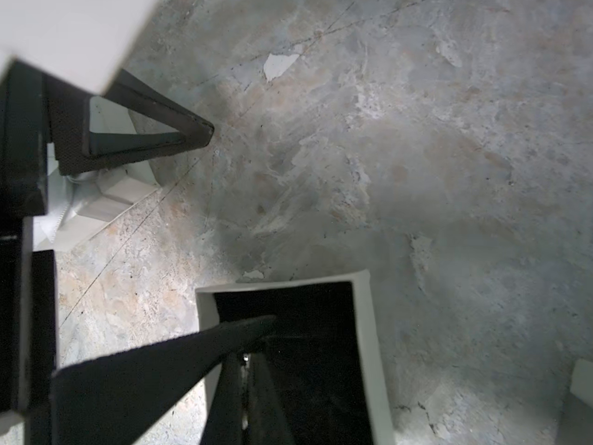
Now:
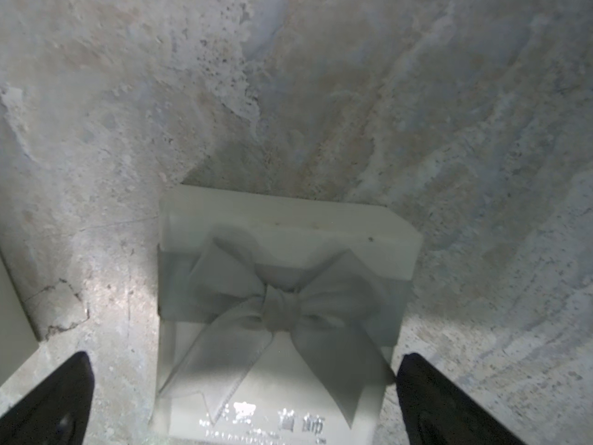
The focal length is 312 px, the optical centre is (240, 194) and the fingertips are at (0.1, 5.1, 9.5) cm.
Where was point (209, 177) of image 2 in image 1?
out of view
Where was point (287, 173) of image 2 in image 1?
out of view
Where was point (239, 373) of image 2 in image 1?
out of view
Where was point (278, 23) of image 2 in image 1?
out of view
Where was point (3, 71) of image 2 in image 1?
[420, 224]
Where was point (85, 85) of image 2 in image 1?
[492, 249]
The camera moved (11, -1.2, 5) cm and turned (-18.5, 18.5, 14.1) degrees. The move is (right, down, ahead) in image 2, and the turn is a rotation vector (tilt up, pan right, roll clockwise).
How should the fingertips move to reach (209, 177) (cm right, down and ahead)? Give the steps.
Same point in image 1: out of view, so can't triangulate
Depth ≈ 11.0 cm
Right of the camera = (x - centre x) × depth / focal length = (209 - 240) × 11.0 / 312 = -1.1 cm
Down from the camera = (y - centre y) × depth / focal length = (177 - 194) × 11.0 / 312 = -0.6 cm
From the fingertips = (right, down, depth) - fingertips = (-1.1, -0.6, 11.0) - (0.1, 5.1, 9.5) = (-1.2, -5.7, 1.5) cm
Would the fingertips close on that exact spot? no
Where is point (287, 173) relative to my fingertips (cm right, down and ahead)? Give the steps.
Same point in image 1: out of view, so can't triangulate
Depth ≈ 10.9 cm
Right of the camera = (x - centre x) × depth / focal length = (287 - 240) × 10.9 / 312 = 1.6 cm
Down from the camera = (y - centre y) × depth / focal length = (173 - 194) × 10.9 / 312 = -0.7 cm
From the fingertips = (right, down, depth) - fingertips = (1.6, -0.7, 10.9) - (0.1, 5.1, 9.5) = (1.5, -5.8, 1.4) cm
Would the fingertips close on that exact spot? no
